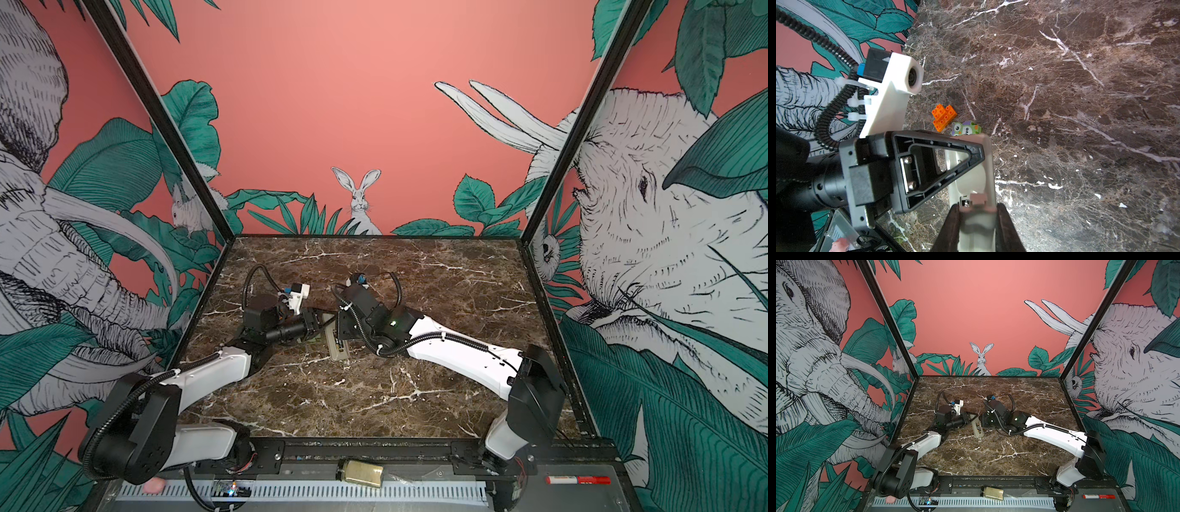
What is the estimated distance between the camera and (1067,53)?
27.7cm

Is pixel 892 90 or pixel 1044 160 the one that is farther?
pixel 1044 160

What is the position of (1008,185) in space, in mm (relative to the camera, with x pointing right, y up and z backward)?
(61, -98, -269)

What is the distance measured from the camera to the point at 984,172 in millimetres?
140

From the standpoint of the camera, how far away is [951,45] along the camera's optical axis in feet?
1.36

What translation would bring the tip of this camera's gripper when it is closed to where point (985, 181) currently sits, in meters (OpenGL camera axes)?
(0.010, 0.004, -0.045)

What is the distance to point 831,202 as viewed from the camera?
0.13m

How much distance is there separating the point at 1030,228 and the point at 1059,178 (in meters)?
0.10

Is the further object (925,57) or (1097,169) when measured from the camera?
(925,57)

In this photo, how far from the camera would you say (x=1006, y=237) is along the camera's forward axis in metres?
0.06

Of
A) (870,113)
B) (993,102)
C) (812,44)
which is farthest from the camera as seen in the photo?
(812,44)

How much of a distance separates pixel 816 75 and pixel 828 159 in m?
0.42

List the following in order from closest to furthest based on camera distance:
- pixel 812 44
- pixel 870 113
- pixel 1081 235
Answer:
pixel 870 113 → pixel 1081 235 → pixel 812 44

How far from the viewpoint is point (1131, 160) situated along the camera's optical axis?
8.18 inches

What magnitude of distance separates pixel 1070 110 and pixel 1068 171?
10.1cm

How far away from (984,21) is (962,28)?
6.8cm

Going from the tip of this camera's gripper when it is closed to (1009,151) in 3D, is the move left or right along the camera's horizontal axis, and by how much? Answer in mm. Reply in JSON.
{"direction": "right", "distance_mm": 66}

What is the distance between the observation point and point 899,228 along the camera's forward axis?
0.35 metres

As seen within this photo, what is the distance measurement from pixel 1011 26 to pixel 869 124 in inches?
14.39

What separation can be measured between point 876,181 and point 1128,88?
0.36m

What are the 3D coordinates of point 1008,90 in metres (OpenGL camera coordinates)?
(0.069, 0.084, -0.312)

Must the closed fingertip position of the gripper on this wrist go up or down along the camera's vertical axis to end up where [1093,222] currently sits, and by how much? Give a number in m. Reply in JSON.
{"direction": "down", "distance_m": 0.078}

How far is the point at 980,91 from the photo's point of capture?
33.9cm

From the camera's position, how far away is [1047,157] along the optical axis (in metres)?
0.25

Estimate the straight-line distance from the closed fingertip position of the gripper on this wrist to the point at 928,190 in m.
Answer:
0.06

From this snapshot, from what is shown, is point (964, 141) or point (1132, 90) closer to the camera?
point (964, 141)

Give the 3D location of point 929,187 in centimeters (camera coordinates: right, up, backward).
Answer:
(-4.1, -4.7, -12.5)
